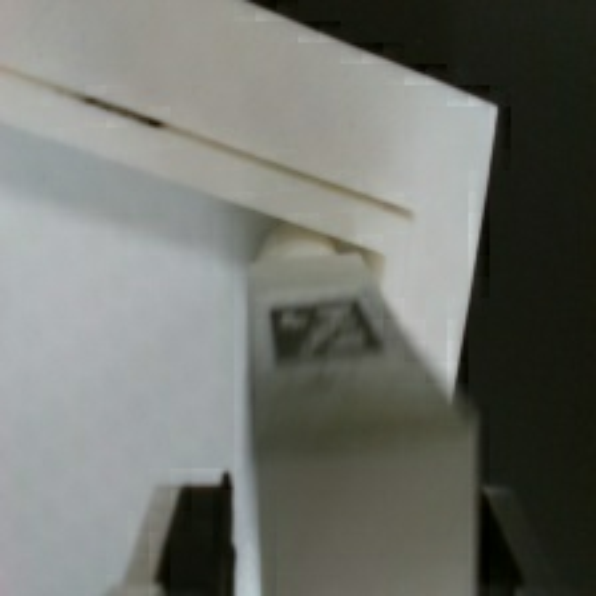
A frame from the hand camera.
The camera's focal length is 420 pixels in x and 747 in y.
**Work out how far point (219, 331) is from point (283, 211). (in millimeters)**
42

**Work out how far point (421, 46) is from point (131, 211). (in millimeters)**
99

**Work out how far point (506, 309) is from point (41, 294). (in millimeters)**
162

**Depth order question: does point (506, 309) come after point (283, 211) going away from the camera?**
Yep.

